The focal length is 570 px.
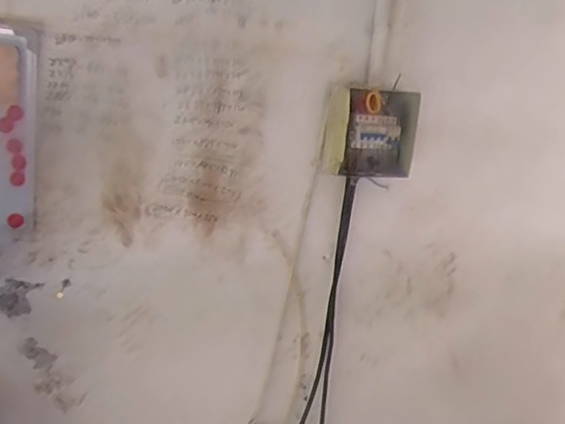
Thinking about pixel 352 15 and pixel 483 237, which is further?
pixel 483 237

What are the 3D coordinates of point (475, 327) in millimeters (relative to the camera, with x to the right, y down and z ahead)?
(557, 333, 1637)

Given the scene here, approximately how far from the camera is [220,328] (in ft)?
4.467

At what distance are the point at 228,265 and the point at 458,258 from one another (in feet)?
2.177

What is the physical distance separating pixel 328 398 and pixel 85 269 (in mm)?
704

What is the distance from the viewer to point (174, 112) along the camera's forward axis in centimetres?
121.0

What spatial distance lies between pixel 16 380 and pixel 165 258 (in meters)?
0.378

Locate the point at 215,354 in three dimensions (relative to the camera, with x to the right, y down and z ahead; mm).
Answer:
(-162, 344, 1375)

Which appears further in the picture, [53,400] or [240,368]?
[240,368]

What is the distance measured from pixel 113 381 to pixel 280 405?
1.386 ft

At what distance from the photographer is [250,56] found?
1240mm

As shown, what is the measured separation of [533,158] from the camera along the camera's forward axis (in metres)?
1.621

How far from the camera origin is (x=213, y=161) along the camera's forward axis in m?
1.262

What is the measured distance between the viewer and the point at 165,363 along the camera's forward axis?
52.25 inches

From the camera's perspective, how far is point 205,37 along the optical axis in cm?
120.9

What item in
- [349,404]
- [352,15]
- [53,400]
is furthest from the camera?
[349,404]

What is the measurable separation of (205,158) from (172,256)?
0.752ft

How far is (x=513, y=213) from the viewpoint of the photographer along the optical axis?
1627 mm

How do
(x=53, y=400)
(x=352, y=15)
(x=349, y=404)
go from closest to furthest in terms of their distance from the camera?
(x=53, y=400) < (x=352, y=15) < (x=349, y=404)

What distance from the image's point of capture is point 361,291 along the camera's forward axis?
1460 mm

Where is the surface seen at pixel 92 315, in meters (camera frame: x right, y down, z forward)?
(-0.405, 0.221, 1.212)

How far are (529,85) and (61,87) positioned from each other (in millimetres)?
1218

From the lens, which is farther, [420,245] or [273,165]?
[420,245]
